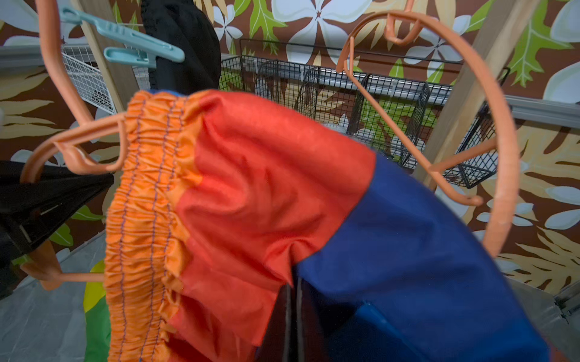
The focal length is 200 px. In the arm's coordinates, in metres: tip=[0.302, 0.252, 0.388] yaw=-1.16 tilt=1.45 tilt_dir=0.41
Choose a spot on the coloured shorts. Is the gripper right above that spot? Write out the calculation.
Coloured shorts: pixel (267, 188)
Where the gripper would land: (299, 297)
Offset right in the image ≈ -0.016 m
Offset up in the image ≈ 0.014 m
Image right, in the arm's axes = (cos(yaw), sin(yaw)) = (cos(-1.16), sin(-1.16)) = (0.399, -0.917)
Image up, in the arm's axes = (-sin(yaw), cos(yaw)) = (0.917, 0.399)
Move = offset right · image right + offset up · image up = -0.016 · (0.399, -0.917) + 0.014 · (0.917, 0.399) = (0.006, 0.020) m
Target = tip + move = (0.302, 0.252) + (0.006, 0.020) = (0.308, 0.272) m
Length of the move = √(0.006² + 0.020²) = 0.021 m
Lined up (within 0.02 m)? 0.021 ≥ 0.02, so no
